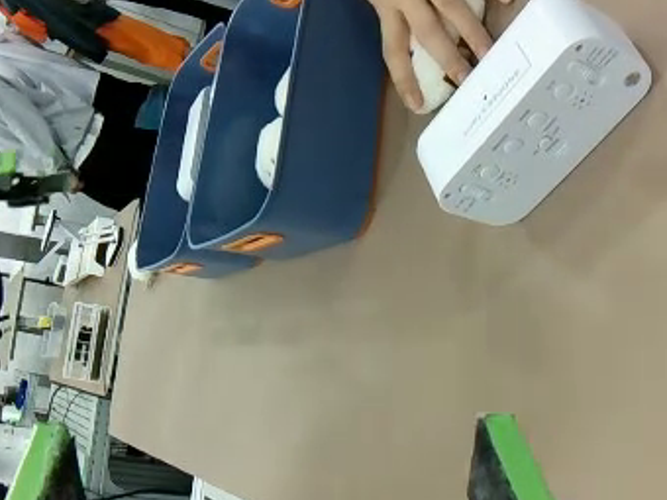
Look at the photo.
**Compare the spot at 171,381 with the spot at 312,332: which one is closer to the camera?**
The spot at 312,332.

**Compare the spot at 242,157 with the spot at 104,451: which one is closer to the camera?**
The spot at 242,157.

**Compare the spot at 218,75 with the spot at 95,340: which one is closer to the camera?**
The spot at 218,75.

